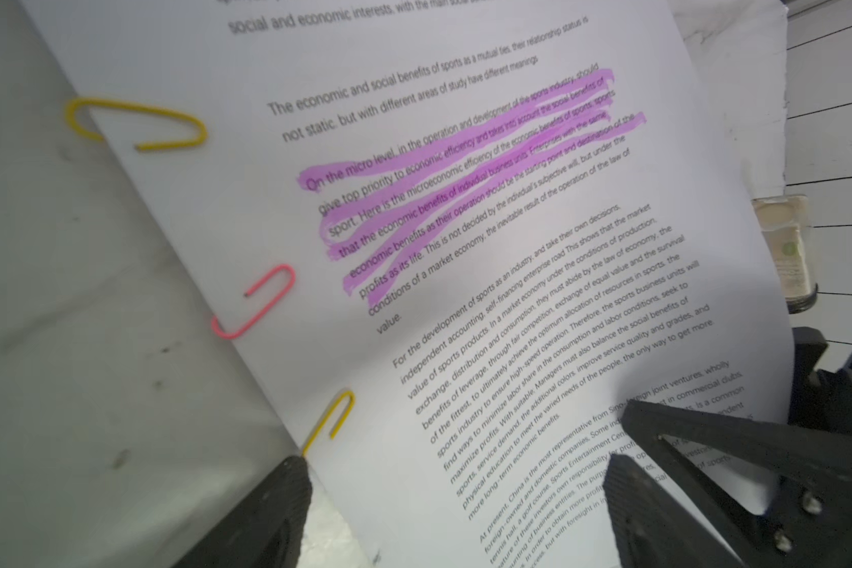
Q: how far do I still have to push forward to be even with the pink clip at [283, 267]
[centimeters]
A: roughly 2.1 centimeters
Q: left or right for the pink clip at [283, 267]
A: left
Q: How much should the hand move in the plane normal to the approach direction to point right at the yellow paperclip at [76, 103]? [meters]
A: 0.075 meters to the left and 0.086 meters up
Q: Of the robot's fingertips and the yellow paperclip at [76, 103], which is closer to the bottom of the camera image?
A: the robot's fingertips
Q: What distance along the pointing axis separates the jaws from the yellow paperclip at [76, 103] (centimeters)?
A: roughly 1.4 centimeters
